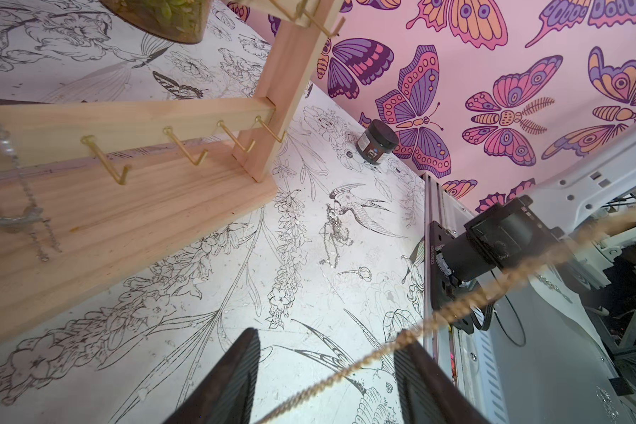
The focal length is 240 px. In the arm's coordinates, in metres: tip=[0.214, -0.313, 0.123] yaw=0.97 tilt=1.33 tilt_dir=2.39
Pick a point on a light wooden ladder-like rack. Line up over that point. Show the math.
Light wooden ladder-like rack: pixel (185, 192)
Where the gripper would land: (241, 400)
Error right in the image ≈ -0.093 m
Error up in the image ≈ 0.134 m
Image right, in the arm's axes = (cos(yaw), sin(yaw)) = (cos(0.97), sin(0.97)) = (0.565, 0.825)
Image up, in the arm's axes = (-sin(yaw), cos(yaw)) = (-0.825, 0.565)
Move = error right × image right + error up × image up = -0.093 × (0.565, 0.825) + 0.134 × (-0.825, 0.565) = (-0.163, -0.001) m
Target = tip + move = (0.214, -0.313) + (-0.163, -0.001) = (0.051, -0.314) m
Distance to move = √((-0.163)² + (-0.001)²) = 0.163 m
Lined up before moving (within 0.02 m)? 0.163 ≥ 0.02, so no
